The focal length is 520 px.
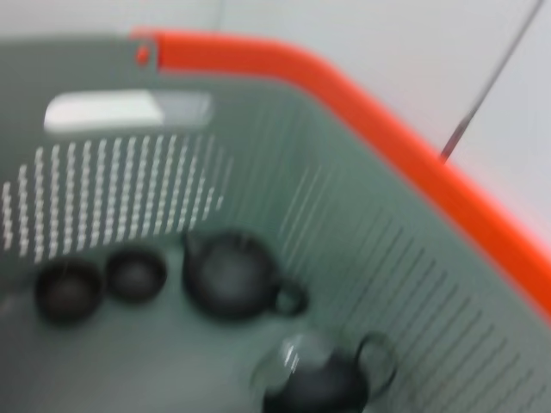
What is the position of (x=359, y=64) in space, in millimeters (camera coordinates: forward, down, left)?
(438, -122, -66)

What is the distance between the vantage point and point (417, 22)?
38.1 cm

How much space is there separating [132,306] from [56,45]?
0.665 ft

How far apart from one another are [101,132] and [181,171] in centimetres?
7.3

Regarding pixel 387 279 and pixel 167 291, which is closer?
pixel 387 279

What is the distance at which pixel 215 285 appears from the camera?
401mm

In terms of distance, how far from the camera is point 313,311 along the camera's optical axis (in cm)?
44.4

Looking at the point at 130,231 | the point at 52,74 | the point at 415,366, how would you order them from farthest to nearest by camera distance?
1. the point at 130,231
2. the point at 415,366
3. the point at 52,74

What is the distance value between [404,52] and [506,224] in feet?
0.529

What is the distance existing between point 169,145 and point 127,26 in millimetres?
358

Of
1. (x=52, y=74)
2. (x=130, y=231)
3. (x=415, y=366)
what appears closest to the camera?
(x=52, y=74)

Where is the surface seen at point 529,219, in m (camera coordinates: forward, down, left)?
(0.313, 0.006, -0.148)

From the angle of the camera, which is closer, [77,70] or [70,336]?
[77,70]

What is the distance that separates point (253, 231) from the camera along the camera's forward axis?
46.9 cm

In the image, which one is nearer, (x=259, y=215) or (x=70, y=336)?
(x=70, y=336)

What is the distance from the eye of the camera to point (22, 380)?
0.343 metres

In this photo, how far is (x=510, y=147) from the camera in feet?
1.052

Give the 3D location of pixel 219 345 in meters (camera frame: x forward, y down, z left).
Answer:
(0.405, 0.105, 0.047)

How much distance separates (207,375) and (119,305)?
0.087 metres

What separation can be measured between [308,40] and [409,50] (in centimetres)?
13.5

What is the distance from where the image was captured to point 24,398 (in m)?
0.335

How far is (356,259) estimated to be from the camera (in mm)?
394

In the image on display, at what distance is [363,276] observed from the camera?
39.1cm
